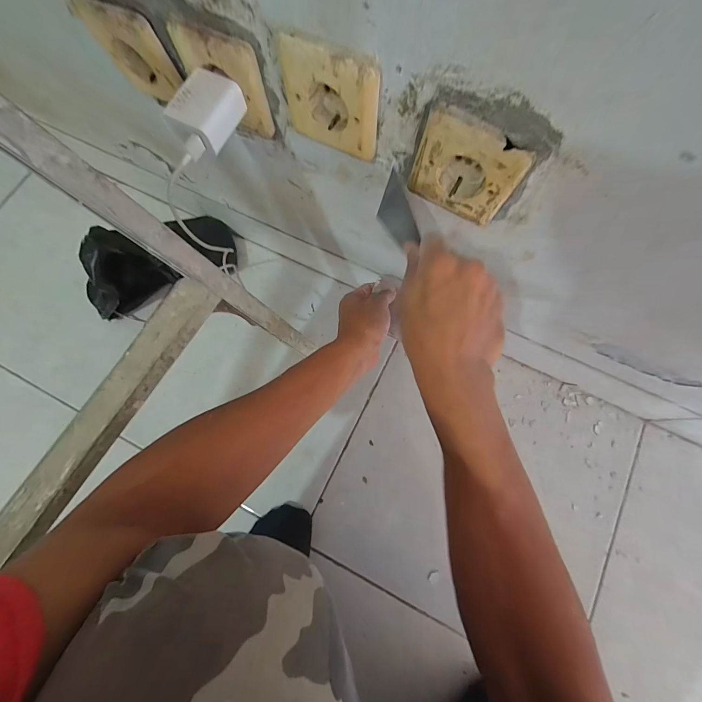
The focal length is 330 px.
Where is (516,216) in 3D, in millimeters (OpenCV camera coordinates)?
(142, -116, 282)

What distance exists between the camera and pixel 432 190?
0.28 m

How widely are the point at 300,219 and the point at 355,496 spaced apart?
0.41 metres

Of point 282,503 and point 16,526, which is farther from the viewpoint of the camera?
point 282,503

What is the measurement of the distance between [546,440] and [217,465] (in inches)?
19.04

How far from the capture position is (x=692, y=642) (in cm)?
44.8

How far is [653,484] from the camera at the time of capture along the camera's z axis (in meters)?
0.49

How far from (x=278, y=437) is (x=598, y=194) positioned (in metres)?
0.32

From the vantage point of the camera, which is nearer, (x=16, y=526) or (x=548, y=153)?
(x=548, y=153)

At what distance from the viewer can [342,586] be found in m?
0.47

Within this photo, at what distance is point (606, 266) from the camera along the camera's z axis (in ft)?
0.95

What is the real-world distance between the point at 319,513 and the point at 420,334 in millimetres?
363

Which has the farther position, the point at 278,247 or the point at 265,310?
the point at 278,247

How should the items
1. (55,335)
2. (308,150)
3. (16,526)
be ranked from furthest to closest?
(55,335) → (308,150) → (16,526)

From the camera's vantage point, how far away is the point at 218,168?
0.44 metres

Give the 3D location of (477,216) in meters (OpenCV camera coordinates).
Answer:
(0.110, -0.116, 0.283)

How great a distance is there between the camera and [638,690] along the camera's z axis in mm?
428

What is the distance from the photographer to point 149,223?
0.23 meters

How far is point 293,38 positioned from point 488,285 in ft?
0.72

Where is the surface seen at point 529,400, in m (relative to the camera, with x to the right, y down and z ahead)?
(0.286, 0.080, 0.526)

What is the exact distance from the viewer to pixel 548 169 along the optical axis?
232mm

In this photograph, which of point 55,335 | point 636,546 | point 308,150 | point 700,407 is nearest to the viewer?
point 308,150

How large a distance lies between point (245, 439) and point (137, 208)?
18.7 cm
